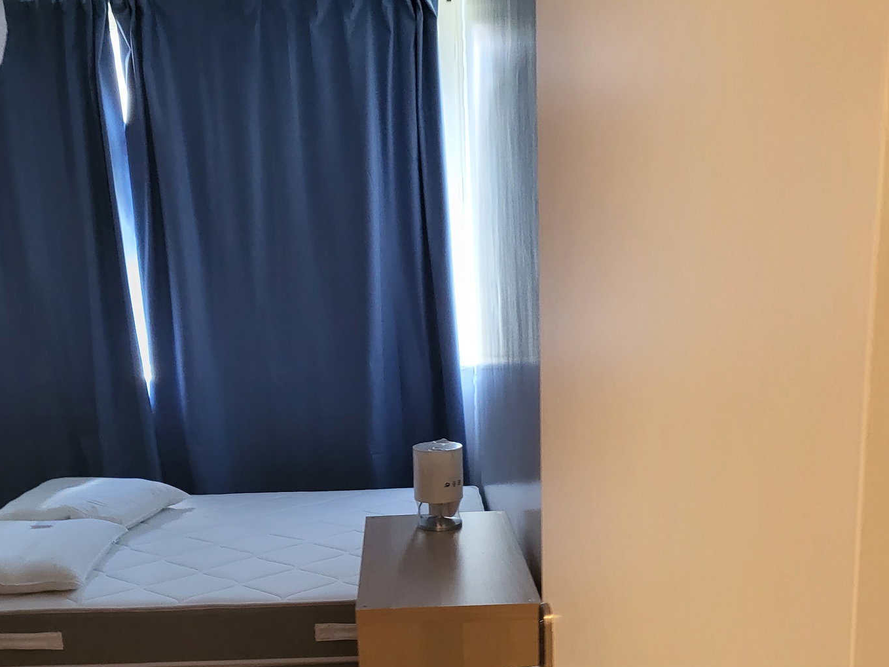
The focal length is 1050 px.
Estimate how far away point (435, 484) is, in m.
2.739
